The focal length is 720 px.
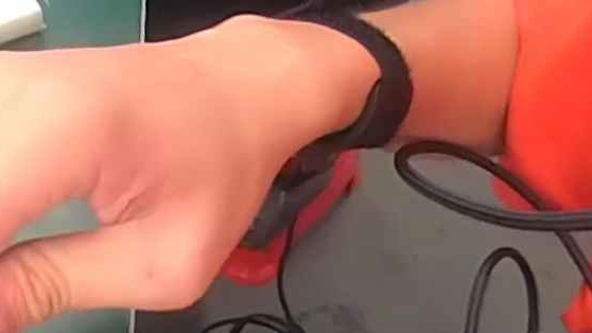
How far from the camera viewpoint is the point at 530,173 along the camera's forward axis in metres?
0.382

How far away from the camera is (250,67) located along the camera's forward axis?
0.226 metres

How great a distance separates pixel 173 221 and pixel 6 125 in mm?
48

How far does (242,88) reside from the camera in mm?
216

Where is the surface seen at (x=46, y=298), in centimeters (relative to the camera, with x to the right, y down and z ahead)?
(-6.1, 3.2, 16.9)

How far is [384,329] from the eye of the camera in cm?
113.6

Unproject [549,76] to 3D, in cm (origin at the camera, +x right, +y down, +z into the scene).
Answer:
(11.1, -4.0, 34.8)

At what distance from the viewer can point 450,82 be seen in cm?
34.1

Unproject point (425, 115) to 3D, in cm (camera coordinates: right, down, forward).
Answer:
(5.7, -2.3, 34.4)

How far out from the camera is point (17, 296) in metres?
0.166

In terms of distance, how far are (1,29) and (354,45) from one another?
19.0cm

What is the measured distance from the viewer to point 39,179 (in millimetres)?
153

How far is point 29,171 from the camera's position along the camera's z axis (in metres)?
0.152

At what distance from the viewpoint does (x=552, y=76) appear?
1.140ft
